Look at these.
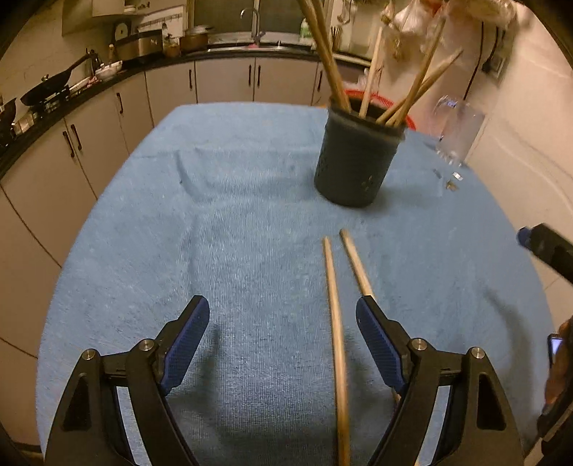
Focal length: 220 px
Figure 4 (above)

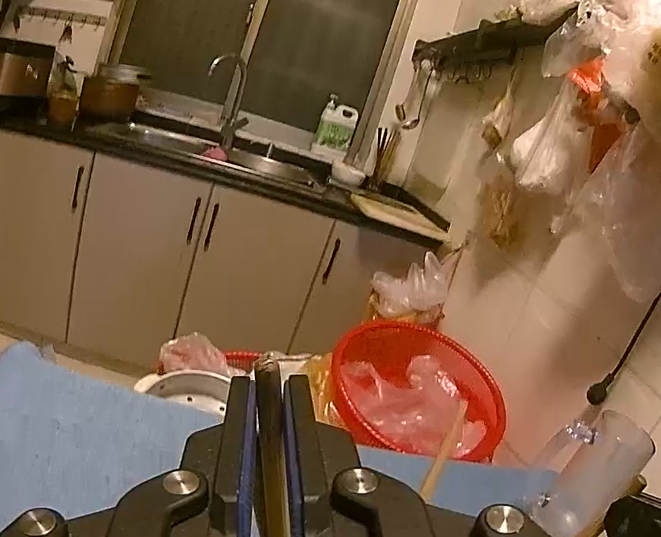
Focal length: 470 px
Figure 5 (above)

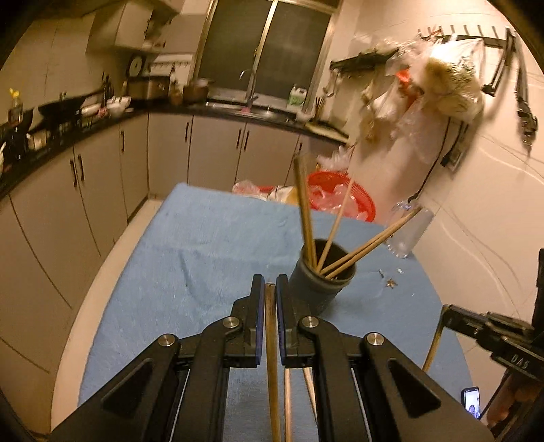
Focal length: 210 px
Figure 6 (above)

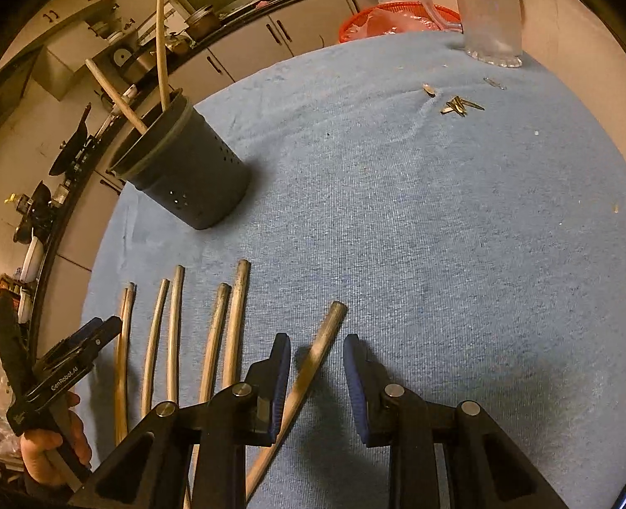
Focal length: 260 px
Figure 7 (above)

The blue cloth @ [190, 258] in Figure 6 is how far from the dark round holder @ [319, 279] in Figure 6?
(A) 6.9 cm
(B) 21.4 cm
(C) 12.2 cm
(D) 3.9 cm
B
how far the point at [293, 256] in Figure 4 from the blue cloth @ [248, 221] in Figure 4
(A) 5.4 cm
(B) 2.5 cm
A
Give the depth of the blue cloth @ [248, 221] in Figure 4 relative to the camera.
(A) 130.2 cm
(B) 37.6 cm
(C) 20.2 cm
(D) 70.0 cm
C
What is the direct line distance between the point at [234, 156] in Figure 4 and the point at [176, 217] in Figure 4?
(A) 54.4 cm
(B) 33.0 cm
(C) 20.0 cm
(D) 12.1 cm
D
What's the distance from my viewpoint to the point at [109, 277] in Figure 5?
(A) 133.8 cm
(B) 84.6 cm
A
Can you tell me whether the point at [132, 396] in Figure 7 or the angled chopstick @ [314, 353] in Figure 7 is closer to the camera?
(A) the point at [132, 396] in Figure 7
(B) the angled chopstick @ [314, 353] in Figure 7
B
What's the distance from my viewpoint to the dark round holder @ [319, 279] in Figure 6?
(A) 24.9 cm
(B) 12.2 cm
A
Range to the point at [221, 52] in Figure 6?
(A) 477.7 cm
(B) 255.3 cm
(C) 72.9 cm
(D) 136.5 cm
D
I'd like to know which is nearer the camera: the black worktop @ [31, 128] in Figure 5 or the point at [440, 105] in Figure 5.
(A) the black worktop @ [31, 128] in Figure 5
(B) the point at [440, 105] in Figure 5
A
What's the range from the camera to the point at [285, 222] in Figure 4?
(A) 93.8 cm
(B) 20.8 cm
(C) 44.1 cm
B
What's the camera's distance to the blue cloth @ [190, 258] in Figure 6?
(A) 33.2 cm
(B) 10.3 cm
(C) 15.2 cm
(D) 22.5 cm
A
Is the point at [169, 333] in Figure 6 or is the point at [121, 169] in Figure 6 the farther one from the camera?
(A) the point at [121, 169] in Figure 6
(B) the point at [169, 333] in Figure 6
A
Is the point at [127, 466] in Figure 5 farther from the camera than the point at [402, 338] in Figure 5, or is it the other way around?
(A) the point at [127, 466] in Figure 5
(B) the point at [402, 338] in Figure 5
B
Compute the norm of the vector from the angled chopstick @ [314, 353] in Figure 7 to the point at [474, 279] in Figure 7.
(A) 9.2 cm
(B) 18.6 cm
A
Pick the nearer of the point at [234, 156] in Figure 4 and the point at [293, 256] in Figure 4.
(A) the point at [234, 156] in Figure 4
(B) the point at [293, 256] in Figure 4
B
